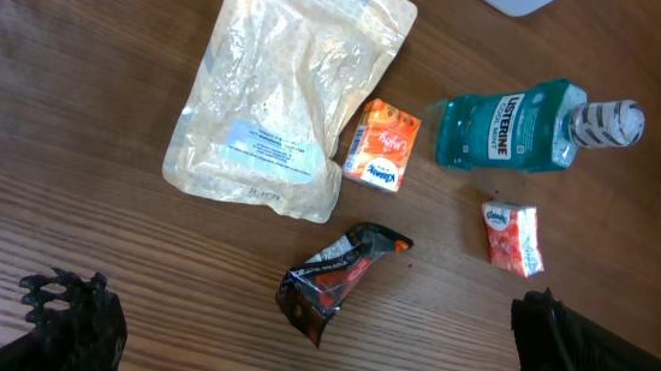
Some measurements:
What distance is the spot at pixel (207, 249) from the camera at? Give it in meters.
The camera is 0.327 meters from the spot at pixel (207, 249).
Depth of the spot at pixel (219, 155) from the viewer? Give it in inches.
Maybe 11.8 inches.
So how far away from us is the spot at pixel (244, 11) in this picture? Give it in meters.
It's 0.304 meters away.
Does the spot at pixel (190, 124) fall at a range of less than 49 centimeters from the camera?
yep
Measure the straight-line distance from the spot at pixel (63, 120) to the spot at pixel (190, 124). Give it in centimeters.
About 9.0 centimeters, straight-line.
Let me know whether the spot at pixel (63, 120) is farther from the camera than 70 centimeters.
nope
